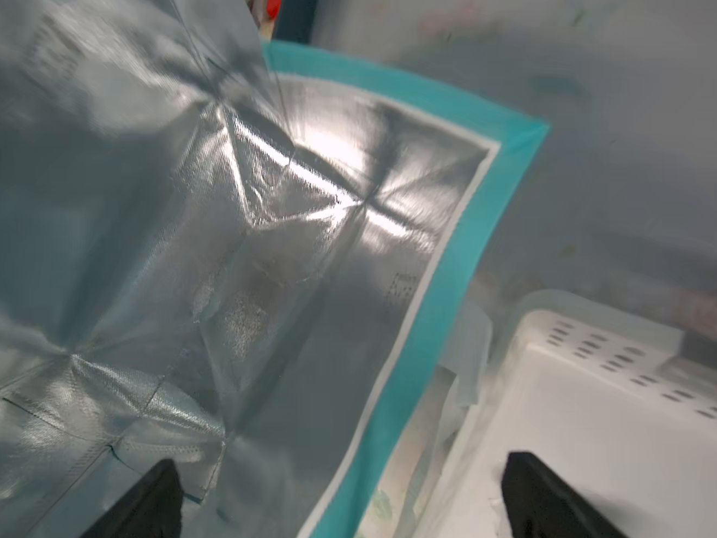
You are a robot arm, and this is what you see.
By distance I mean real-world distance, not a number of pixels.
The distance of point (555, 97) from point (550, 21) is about 7.2 centimetres.
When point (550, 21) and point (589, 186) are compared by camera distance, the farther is point (550, 21).
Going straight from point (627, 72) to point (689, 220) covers 11.6 centimetres.
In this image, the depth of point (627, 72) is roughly 28.7 centimetres.
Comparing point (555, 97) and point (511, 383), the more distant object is point (555, 97).
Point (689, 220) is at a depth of 24.9 centimetres.
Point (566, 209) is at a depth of 27.6 centimetres.
